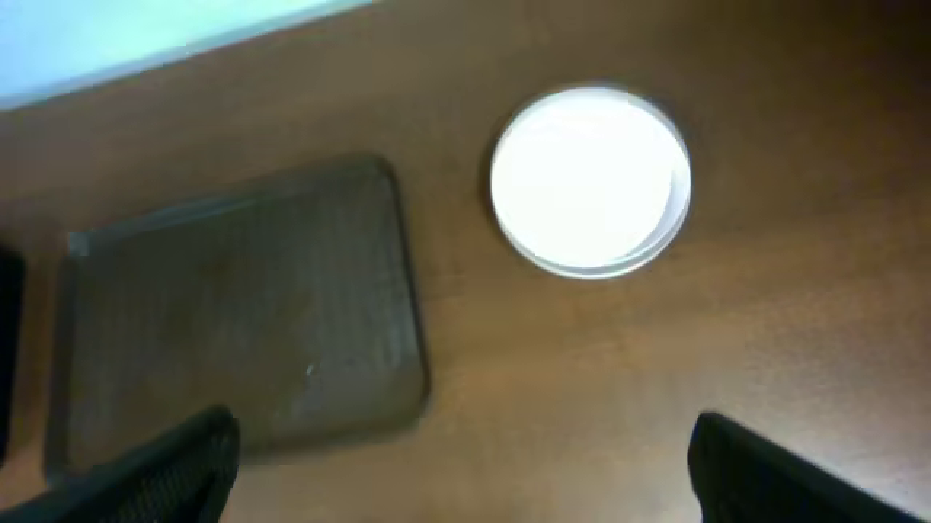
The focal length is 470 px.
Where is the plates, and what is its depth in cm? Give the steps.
Pixel: (589, 180)
Edges: (489, 183), (691, 183)
Span in the image = 691 − 489 = 202 px
True span ≈ 19.1 cm
Depth = focal length × true span / span in the image = 470 × 19.1 / 202 = 44.4 cm
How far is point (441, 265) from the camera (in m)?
0.483
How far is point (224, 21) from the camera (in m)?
0.598
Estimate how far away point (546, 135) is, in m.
0.494
